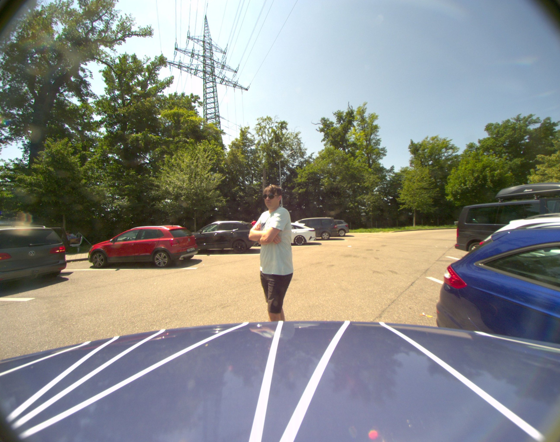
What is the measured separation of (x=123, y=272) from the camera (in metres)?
6.98

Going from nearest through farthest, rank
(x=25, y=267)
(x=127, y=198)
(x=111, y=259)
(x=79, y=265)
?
(x=25, y=267)
(x=111, y=259)
(x=79, y=265)
(x=127, y=198)

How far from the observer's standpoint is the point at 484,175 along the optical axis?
24.1 metres

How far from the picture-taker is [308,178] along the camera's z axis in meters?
27.4

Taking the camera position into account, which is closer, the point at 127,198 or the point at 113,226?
the point at 113,226

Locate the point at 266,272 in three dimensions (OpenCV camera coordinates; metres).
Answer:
(-0.16, 0.51, 2.04)

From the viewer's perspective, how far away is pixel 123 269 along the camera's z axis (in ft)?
24.8

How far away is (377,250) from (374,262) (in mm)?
2941

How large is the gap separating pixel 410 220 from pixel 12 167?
5338 cm

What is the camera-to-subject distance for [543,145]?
43.5 metres

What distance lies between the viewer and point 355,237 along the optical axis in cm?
1707

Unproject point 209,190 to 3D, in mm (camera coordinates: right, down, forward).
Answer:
(-6016, -2735, 16407)

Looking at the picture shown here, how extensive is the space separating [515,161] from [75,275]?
70.4 metres

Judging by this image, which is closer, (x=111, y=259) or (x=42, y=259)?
(x=42, y=259)

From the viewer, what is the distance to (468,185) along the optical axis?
2446cm

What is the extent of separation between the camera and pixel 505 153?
174 ft

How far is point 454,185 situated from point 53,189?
38.7 m

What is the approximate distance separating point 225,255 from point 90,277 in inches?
192

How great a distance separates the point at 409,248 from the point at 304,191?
16.4 metres

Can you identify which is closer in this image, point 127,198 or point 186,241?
point 186,241

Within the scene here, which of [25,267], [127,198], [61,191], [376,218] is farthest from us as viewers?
[376,218]

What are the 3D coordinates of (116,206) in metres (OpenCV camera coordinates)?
(-15.49, -1.60, 18.55)

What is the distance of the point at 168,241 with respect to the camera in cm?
692
